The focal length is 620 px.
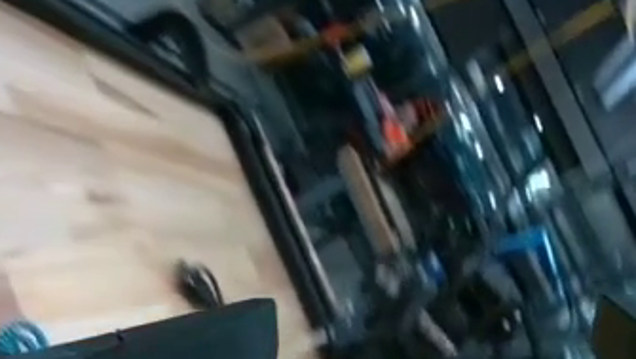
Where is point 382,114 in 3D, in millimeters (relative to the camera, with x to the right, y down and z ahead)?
(467, -455, 4390)

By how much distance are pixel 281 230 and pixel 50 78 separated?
393 millimetres

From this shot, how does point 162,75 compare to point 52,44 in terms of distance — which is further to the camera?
point 162,75

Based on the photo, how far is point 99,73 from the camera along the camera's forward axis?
1.787ft

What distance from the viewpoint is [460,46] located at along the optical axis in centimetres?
454.1

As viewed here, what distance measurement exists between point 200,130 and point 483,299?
36.9 cm

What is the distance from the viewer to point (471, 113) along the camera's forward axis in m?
4.487

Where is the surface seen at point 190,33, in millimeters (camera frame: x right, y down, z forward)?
(-140, -162, 713)

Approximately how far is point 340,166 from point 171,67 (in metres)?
1.467

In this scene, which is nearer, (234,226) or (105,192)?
(105,192)

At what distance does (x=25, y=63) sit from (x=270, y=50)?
15.084 ft

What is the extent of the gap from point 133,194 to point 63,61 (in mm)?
113

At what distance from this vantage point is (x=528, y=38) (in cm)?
447.0

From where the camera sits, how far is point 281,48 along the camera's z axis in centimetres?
492.5

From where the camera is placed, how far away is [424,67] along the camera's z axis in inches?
178.81

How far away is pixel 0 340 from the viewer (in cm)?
28.8

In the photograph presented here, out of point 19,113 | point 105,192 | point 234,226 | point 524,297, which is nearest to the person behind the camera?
point 19,113

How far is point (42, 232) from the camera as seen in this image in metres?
0.371

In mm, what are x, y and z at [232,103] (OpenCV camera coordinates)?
(-109, -97, 820)

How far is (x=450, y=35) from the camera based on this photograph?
4554 mm

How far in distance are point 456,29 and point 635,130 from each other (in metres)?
1.510

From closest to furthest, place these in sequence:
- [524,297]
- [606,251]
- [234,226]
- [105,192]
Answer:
1. [105,192]
2. [524,297]
3. [234,226]
4. [606,251]

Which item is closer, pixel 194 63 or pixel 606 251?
pixel 194 63
